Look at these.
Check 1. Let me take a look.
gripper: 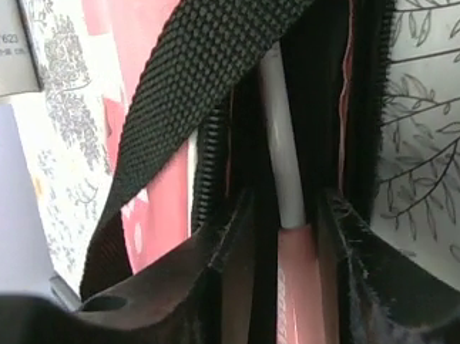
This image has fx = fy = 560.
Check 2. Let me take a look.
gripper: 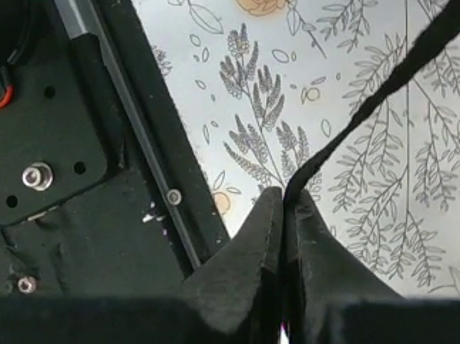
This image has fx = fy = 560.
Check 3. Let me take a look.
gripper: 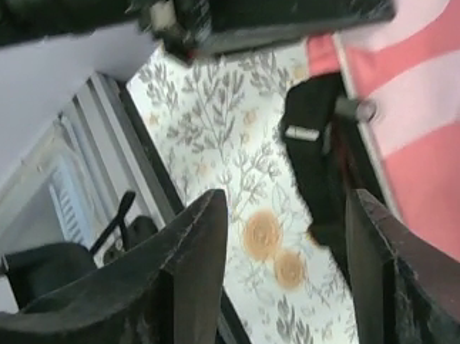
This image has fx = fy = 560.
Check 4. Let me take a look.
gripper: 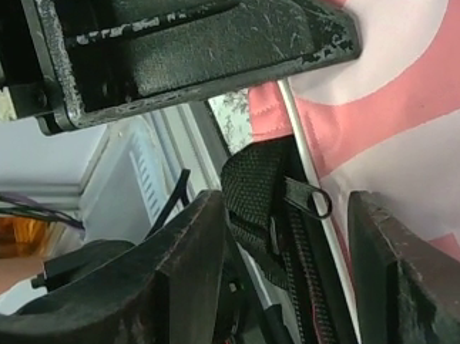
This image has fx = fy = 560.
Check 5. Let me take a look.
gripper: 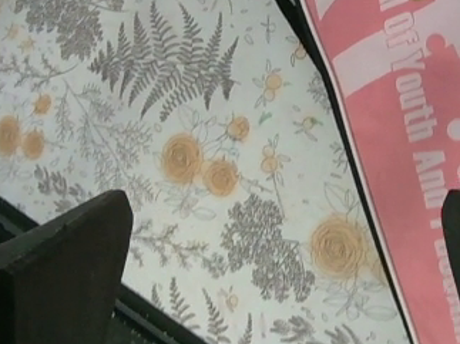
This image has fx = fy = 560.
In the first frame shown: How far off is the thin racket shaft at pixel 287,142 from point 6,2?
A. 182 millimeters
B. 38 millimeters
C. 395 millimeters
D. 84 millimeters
C.
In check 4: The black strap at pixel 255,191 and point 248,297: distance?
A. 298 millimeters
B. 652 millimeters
A.
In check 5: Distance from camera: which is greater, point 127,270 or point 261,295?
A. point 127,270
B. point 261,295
A.
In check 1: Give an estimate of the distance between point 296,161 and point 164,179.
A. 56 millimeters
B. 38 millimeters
B.
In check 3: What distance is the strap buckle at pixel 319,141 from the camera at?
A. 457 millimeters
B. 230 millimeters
B.
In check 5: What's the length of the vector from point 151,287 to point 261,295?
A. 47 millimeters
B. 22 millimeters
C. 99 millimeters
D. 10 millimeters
C.
